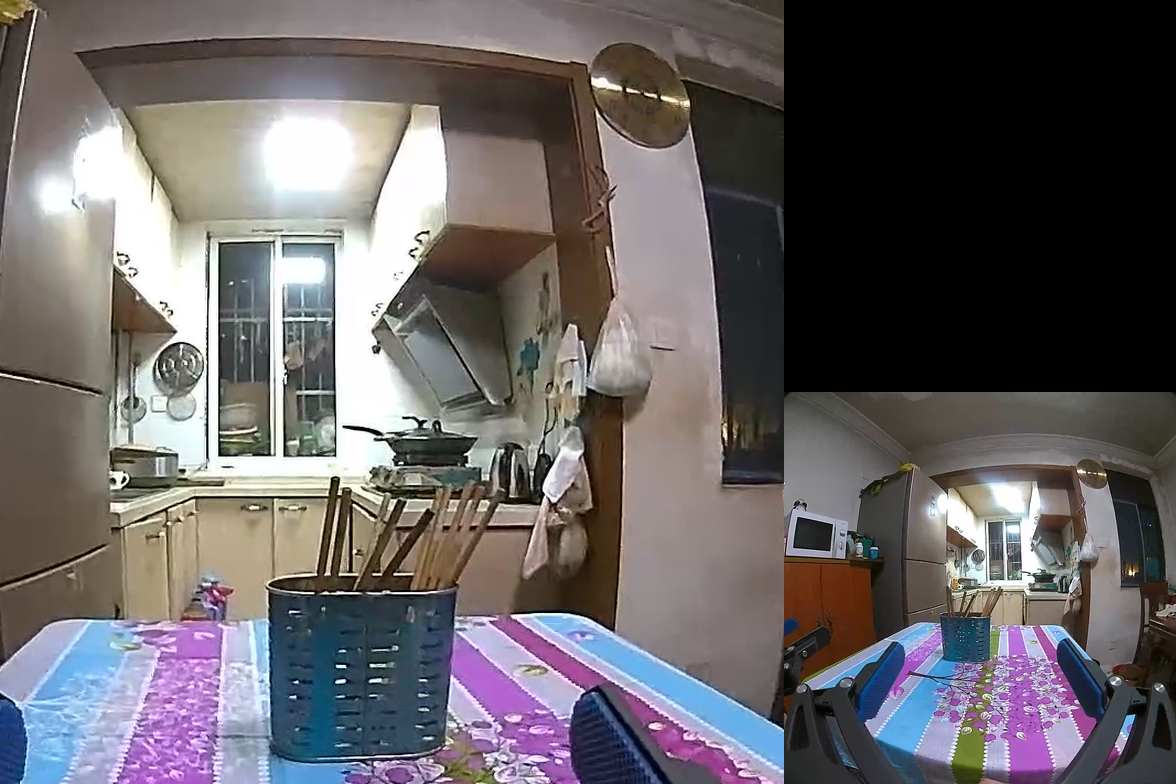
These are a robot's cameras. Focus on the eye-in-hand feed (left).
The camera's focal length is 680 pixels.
* **the blue perforated utensil holder @ (361, 675) physical width:** 14.4 cm
